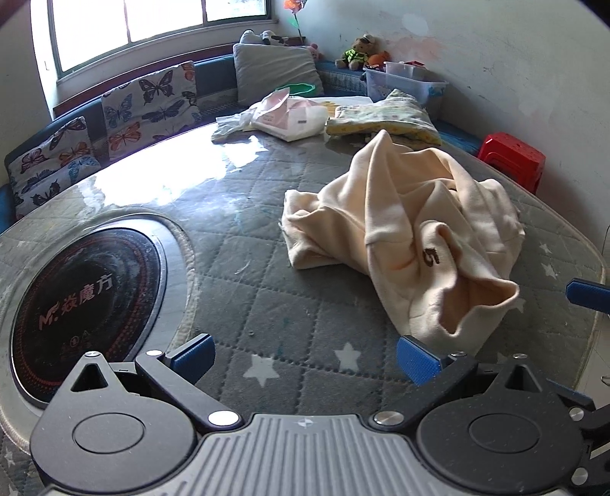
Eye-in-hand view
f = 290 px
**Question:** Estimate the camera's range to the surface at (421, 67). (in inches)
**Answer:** ~46.3 inches

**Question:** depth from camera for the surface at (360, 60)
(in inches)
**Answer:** ~59.6 inches

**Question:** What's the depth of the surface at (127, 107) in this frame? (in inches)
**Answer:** ~48.0 inches

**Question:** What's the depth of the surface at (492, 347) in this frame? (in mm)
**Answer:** ~182 millimeters

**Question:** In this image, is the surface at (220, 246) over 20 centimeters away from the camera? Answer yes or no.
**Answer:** yes

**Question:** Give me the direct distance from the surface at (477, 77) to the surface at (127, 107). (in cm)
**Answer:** ~197.8 centimeters

